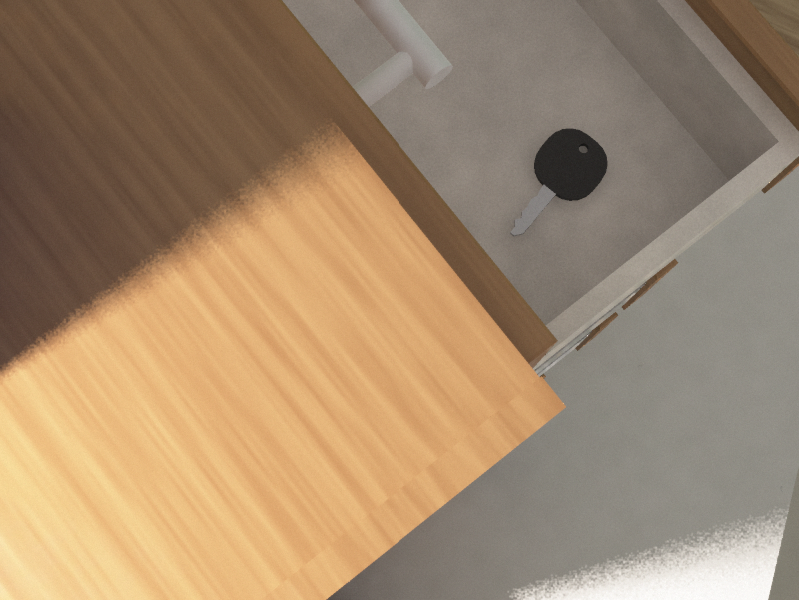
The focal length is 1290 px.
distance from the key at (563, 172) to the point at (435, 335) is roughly 8 in
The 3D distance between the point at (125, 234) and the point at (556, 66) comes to 10 in.
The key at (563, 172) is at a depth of 21 in.
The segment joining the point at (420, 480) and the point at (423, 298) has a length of 2 in.
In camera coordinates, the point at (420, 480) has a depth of 13 in.
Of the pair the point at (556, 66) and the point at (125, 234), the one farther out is the point at (556, 66).
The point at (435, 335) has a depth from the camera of 13 in.
